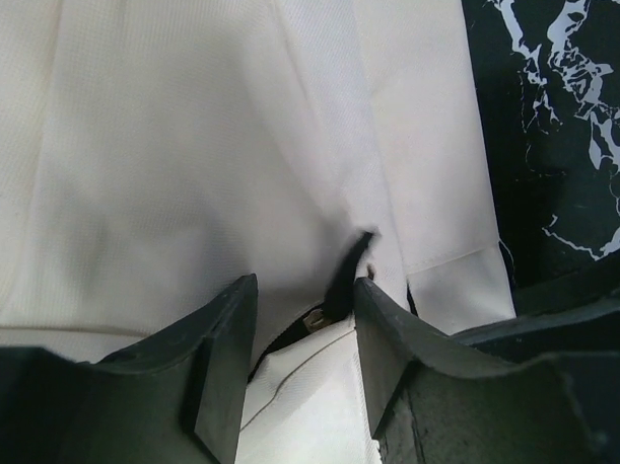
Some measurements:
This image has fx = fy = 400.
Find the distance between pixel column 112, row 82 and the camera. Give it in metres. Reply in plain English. The estimated depth of pixel column 112, row 82 from the camera is 0.121 metres.
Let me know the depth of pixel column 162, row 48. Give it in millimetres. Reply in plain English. The range from the camera to pixel column 162, row 48 is 126 millimetres.
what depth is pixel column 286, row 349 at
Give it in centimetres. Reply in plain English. The estimated depth of pixel column 286, row 349 from the camera is 14.8 centimetres.
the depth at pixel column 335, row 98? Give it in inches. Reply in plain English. The distance between the lens and pixel column 335, row 98 is 5.9 inches.
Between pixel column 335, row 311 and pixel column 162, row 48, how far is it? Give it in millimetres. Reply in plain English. As the crow flies, pixel column 162, row 48 to pixel column 335, row 311 is 112 millimetres.
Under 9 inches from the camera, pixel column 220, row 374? yes
